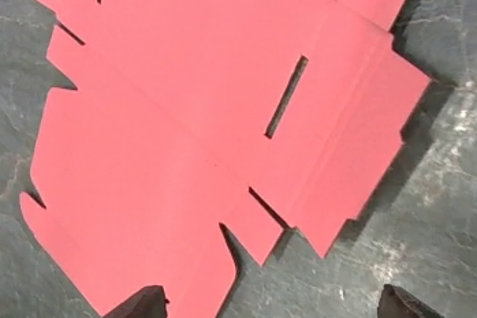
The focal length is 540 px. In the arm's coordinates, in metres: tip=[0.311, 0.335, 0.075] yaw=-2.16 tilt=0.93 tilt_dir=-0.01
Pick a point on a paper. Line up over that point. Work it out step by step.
Paper: at (245, 96)
Where the gripper would land: (367, 262)
Gap right in the image: about -0.056 m
Gap up in the image: about 0.064 m
Image right, in the arm's axes = (cos(yaw), sin(yaw)) = (cos(-2.16), sin(-2.16)) = (-0.556, -0.831)
Image up, in the arm's axes = (-sin(yaw), cos(yaw)) = (0.831, -0.556)
Move = gap right * image right + gap up * image up = -0.056 * (-0.556, -0.831) + 0.064 * (0.831, -0.556) = (0.084, 0.011) m
New position = tip + move = (0.311, 0.335) + (0.084, 0.011) = (0.395, 0.346) m
Distance to move = sqrt(0.084^2 + 0.011^2) = 0.085 m
Already lined up (within 0.02 m)? 0.085 >= 0.02, so no
